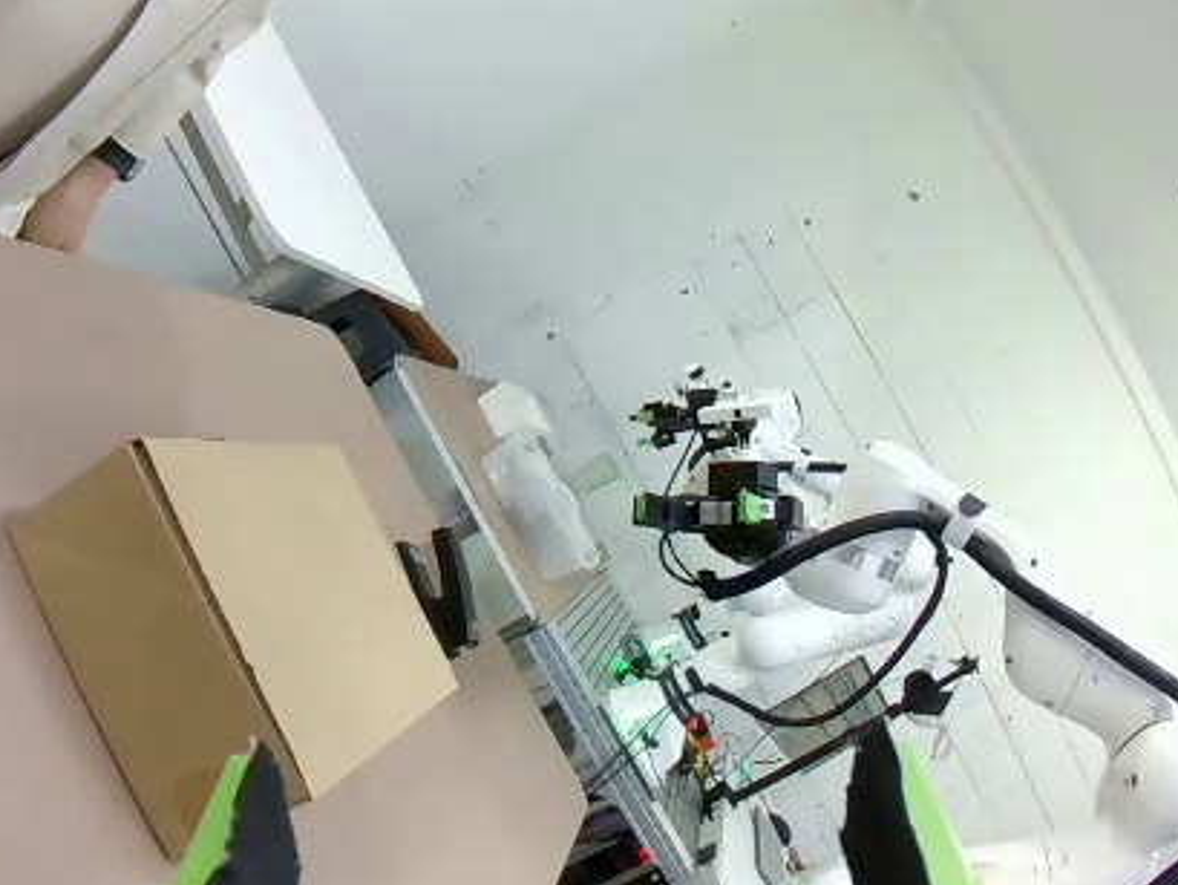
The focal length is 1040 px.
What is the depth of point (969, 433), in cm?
311.6
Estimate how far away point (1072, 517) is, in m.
3.064
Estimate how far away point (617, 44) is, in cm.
290.4
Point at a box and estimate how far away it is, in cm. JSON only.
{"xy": [228, 638], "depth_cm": 44.3}
